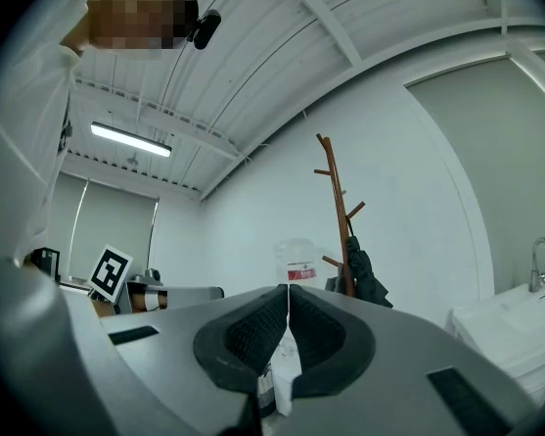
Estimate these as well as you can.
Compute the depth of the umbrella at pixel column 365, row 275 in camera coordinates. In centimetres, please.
37 centimetres
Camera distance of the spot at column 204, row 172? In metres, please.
2.85 metres
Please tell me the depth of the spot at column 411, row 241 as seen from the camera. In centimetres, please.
61 centimetres
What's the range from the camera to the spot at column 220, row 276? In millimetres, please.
2175 millimetres
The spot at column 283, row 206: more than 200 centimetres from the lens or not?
nope
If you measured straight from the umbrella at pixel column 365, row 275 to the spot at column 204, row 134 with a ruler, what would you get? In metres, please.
2.36 metres
